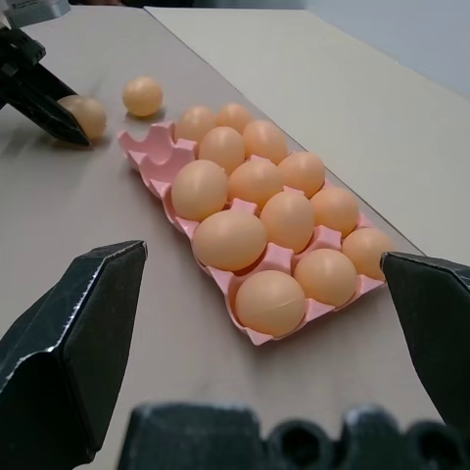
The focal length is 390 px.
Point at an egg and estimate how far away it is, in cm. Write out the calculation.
Pixel: (269, 301)
Edges: (238, 291), (305, 313)
Size in pixels = √((305 − 238)² + (313 − 291)²) = 71 px
Actual size ≈ 4.0 cm
Distance from the camera = focal length × actual size ÷ size in pixels = 390 × 4.0 ÷ 71 = 22.0 cm
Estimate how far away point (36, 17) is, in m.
0.32
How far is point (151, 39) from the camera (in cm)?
60.7
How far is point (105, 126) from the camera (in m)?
0.37
